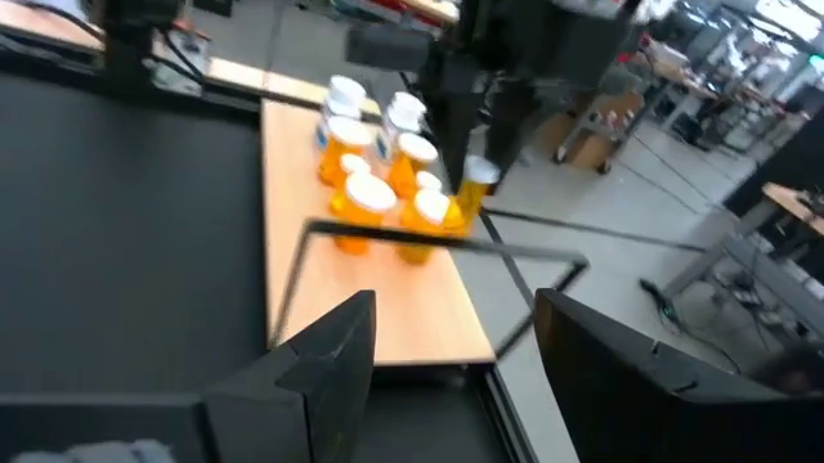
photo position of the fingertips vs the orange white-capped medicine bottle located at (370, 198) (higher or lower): lower
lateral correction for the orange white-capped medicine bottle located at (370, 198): left
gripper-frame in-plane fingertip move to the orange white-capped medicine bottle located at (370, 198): 0.050 metres to the left, 0.046 metres down
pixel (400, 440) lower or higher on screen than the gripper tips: lower
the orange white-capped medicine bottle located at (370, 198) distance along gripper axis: 0.263 metres
